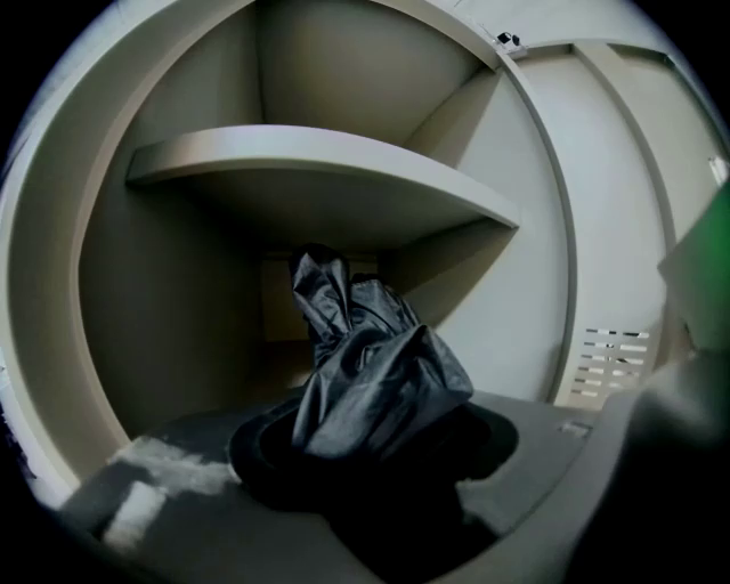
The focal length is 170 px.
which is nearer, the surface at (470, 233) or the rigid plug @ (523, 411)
I can't see the rigid plug here.
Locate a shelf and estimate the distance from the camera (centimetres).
(331, 160), 8.0 centimetres
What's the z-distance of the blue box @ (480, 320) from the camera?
I can't spot any blue box.
